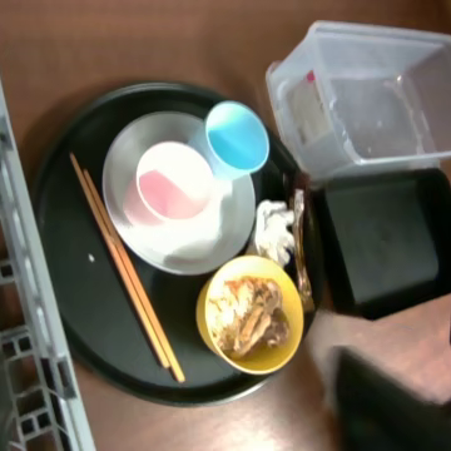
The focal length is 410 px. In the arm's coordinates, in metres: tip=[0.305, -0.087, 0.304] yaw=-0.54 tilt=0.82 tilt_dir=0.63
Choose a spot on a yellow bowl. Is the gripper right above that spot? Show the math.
Yellow bowl: at (266, 358)
Spot straight below the gripper: (46, 350)
Offset right in the picture ≈ 0.232 m
Offset up in the picture ≈ -0.008 m
Picture right, in the arm's axes = (cos(yaw), sin(yaw)) = (cos(-0.54), sin(-0.54)) = (0.858, -0.514)
Picture up, in the arm's axes = (-sin(yaw), cos(yaw)) = (0.514, 0.858)
Move = offset right · picture right + offset up · picture up = 0.232 · (0.858, -0.514) + (-0.008) · (0.514, 0.858) = (0.195, -0.126) m
New position = tip + move = (0.305, -0.087) + (0.195, -0.126) = (0.500, -0.213) m
Length of the move = √(0.195² + (-0.126)²) = 0.232 m
Lined up (within 0.02 m)? 0.232 ≥ 0.02, so no
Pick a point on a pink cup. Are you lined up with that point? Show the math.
Pink cup: at (168, 193)
Spot straight below the gripper: (46, 350)
Offset right in the picture ≈ 0.103 m
Offset up in the picture ≈ 0.148 m
Picture right, in the arm's axes = (cos(yaw), sin(yaw)) = (cos(-0.54), sin(-0.54)) = (0.858, -0.514)
Picture up, in the arm's axes = (-sin(yaw), cos(yaw)) = (0.514, 0.858)
Move = offset right · picture right + offset up · picture up = 0.103 · (0.858, -0.514) + 0.148 · (0.514, 0.858) = (0.164, 0.074) m
New position = tip + move = (0.305, -0.087) + (0.164, 0.074) = (0.469, -0.013) m
Length of the move = √(0.164² + 0.074²) = 0.180 m
Lined up (within 0.02 m)? 0.180 ≥ 0.02, so no
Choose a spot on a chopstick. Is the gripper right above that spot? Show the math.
Chopstick: at (154, 332)
Spot straight below the gripper: (46, 350)
Offset right in the picture ≈ 0.114 m
Offset up in the picture ≈ 0.018 m
Picture right, in the arm's axes = (cos(yaw), sin(yaw)) = (cos(-0.54), sin(-0.54)) = (0.858, -0.514)
Picture up, in the arm's axes = (-sin(yaw), cos(yaw)) = (0.514, 0.858)
Move = offset right · picture right + offset up · picture up = 0.114 · (0.858, -0.514) + 0.018 · (0.514, 0.858) = (0.107, -0.043) m
New position = tip + move = (0.305, -0.087) + (0.107, -0.043) = (0.412, -0.130) m
Length of the move = √(0.107² + (-0.043)²) = 0.115 m
Lined up (within 0.02 m)? 0.115 ≥ 0.02, so no
